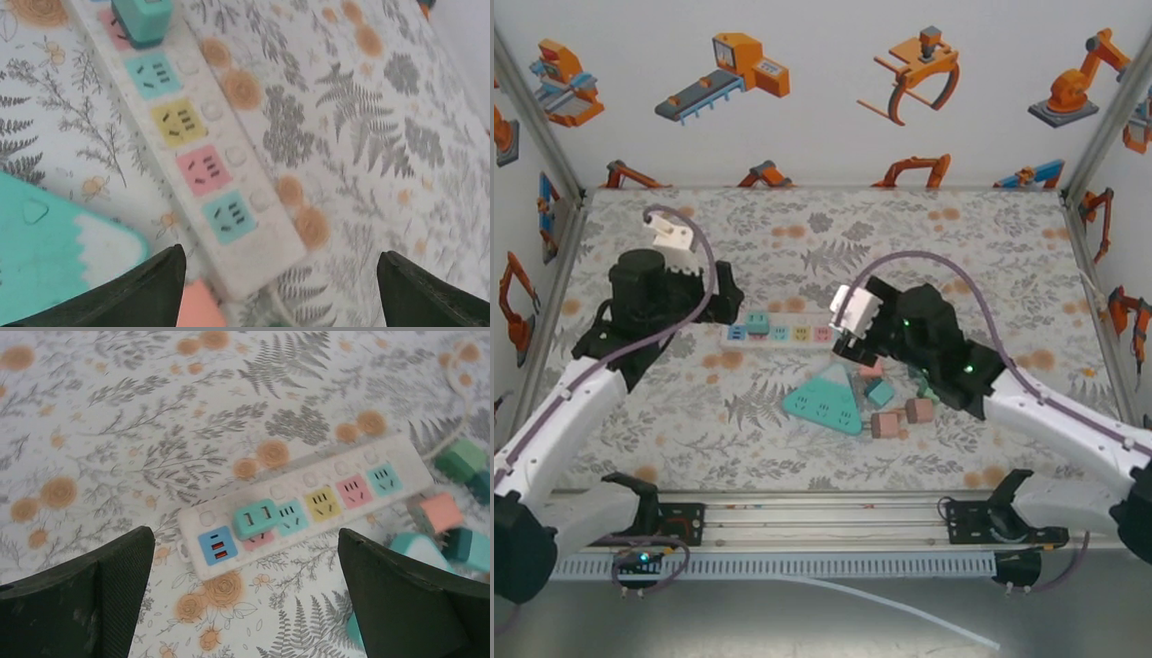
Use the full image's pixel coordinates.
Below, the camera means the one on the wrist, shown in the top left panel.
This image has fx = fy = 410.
Which side would I find the triangular teal strip located at (16, 249) on relative to my fingers, left or right?
Answer:
Left.
depth from camera for the triangular teal strip located at (16, 249)
Round it.
Answer:
24 cm.
